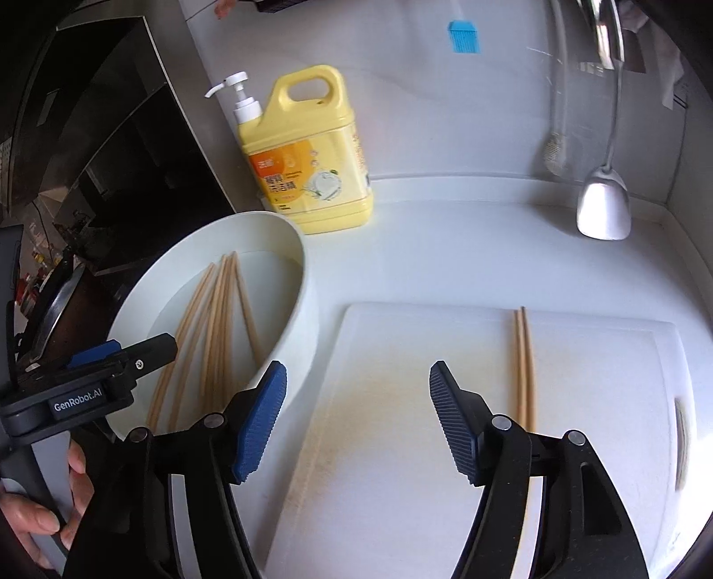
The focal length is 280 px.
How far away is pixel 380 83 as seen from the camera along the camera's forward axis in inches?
10.18

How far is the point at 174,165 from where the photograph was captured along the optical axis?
0.299 metres

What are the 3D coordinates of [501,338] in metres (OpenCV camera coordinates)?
(0.120, 0.028, 0.206)

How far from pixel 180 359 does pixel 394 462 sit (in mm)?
247

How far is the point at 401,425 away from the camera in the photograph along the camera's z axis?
185 millimetres

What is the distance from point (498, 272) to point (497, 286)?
0.75 inches

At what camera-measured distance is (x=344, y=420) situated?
7.79 inches

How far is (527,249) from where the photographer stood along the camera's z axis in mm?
273

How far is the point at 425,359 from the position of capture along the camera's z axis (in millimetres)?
214

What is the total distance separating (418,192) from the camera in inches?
14.35

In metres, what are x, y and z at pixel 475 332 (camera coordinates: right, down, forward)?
(0.099, 0.024, 0.216)

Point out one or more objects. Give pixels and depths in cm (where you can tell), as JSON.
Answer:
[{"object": "basin", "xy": [294, 285]}, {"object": "silver ladle", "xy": [604, 205]}, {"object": "yellow dish-soap jug", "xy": [313, 156], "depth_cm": 27.4}, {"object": "white cutting board", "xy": [401, 445], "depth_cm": 17.6}]

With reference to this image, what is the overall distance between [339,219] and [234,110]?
0.200 meters

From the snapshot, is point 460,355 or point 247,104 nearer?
point 460,355

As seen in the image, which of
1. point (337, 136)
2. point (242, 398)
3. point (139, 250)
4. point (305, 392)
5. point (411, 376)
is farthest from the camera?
point (139, 250)

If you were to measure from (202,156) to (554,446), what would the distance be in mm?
433

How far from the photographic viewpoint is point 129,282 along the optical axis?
0.489 metres

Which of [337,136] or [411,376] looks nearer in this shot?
[411,376]
